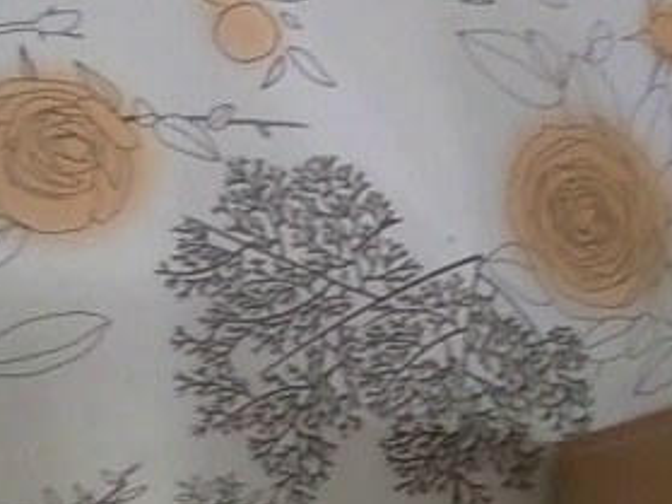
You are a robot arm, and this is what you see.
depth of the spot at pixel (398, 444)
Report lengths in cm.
16.2 centimeters
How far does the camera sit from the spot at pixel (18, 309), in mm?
140 millimeters
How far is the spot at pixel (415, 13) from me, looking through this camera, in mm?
187 millimeters
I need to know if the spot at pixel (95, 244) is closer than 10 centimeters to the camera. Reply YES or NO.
NO
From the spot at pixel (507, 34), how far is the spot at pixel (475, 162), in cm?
3.0 centimeters
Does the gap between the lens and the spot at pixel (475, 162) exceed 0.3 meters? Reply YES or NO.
NO
